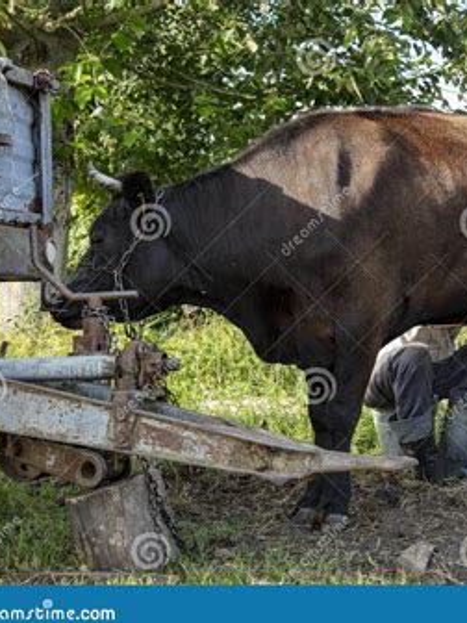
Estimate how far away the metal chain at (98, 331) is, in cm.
505.5
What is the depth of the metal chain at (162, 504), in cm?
498.4
